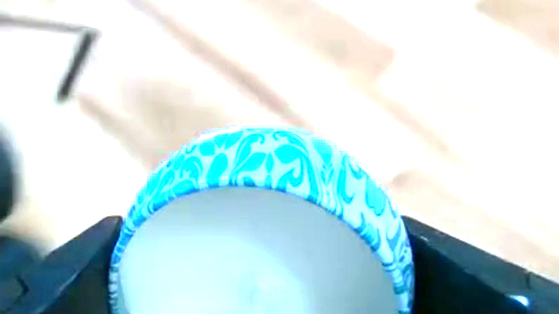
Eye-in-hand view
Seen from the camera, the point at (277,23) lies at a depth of 33.4 centimeters.
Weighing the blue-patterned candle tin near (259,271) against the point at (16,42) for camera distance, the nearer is the blue-patterned candle tin near (259,271).
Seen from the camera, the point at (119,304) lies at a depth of 9.0 centimeters.
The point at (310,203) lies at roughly 8.3 centimeters from the camera.
